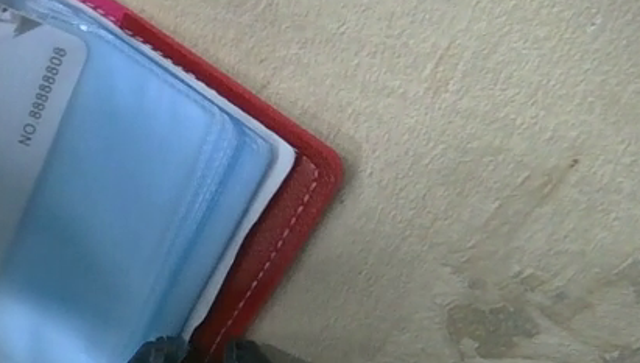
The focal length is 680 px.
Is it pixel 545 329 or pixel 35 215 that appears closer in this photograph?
pixel 545 329

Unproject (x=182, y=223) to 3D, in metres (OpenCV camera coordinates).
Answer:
(-0.029, 0.009, 0.140)

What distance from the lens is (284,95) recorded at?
0.447 ft

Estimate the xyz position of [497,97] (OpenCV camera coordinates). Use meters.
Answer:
(0.030, -0.014, 0.124)

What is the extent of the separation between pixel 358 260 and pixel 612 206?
4.5 cm

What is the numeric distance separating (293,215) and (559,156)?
0.162 ft

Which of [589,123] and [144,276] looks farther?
[144,276]

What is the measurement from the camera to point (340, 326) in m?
0.14

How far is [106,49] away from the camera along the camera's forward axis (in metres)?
0.14

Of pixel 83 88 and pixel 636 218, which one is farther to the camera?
pixel 83 88

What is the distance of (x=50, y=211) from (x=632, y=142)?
117 millimetres

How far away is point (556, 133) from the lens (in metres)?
0.12

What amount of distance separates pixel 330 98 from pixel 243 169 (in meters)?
0.02

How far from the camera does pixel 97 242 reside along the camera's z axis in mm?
148

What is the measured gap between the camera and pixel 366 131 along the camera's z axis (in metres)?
0.13

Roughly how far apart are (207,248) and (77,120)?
0.04 metres

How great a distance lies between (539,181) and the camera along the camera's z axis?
0.12 m

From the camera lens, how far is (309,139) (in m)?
0.14

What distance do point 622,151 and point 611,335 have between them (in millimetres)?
32

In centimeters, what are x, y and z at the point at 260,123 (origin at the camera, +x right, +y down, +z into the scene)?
(-1.2, -1.1, 13.6)

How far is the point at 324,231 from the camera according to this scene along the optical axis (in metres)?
0.14
